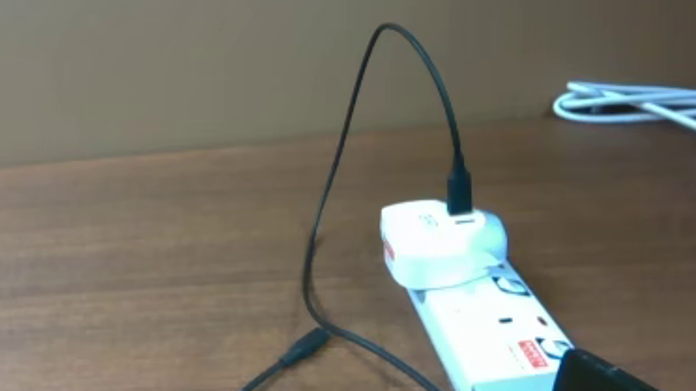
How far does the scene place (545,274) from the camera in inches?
16.87

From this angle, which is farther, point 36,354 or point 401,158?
point 401,158

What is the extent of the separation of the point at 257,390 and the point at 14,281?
219mm

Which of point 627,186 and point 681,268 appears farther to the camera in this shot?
point 627,186

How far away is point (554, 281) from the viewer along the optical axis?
420 millimetres

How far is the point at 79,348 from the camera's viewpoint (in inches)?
14.33

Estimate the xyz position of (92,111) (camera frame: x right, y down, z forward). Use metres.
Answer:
(-0.262, -0.086, 0.589)

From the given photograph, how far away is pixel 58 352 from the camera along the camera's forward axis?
1.189 feet

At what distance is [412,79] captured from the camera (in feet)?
2.064

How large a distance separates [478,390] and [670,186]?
309mm

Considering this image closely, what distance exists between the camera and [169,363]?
13.98 inches

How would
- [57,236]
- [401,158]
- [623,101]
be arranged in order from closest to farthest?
[57,236], [401,158], [623,101]

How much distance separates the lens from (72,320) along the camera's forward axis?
0.387m

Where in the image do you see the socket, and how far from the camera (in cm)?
(489,326), 34.6 cm

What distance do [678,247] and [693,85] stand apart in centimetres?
30.8

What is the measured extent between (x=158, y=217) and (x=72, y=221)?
0.251ft

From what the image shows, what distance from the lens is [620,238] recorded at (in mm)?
463

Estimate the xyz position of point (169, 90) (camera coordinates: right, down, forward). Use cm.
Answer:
(-18.1, -10.6, 59.2)
